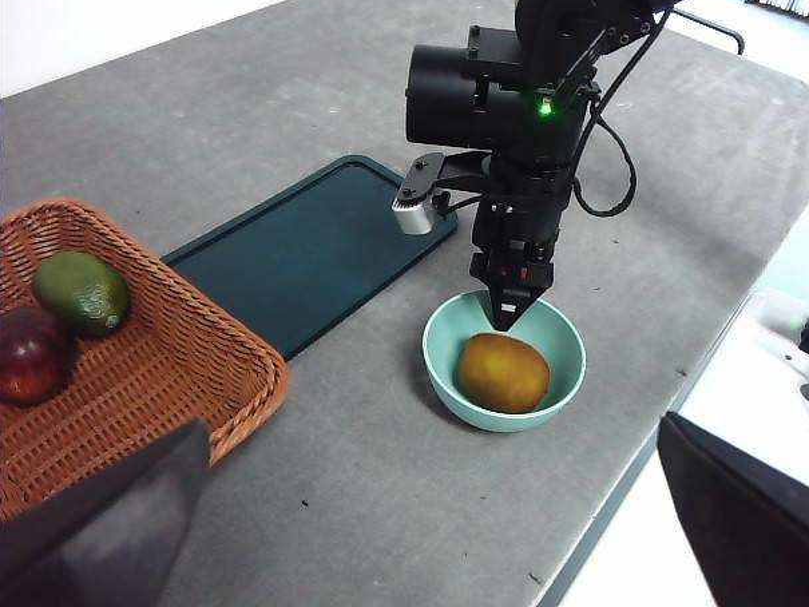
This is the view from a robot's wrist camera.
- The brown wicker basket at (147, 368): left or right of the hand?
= left
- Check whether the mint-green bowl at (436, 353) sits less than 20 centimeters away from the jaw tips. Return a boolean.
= False
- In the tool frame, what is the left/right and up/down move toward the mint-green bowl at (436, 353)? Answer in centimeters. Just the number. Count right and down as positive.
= -0.1, 14.3
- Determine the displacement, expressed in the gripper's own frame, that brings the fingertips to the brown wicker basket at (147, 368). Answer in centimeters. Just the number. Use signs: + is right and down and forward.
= -22.1, 15.0, 30.8
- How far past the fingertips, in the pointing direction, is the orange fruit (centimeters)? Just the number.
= 28.7
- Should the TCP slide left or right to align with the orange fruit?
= right
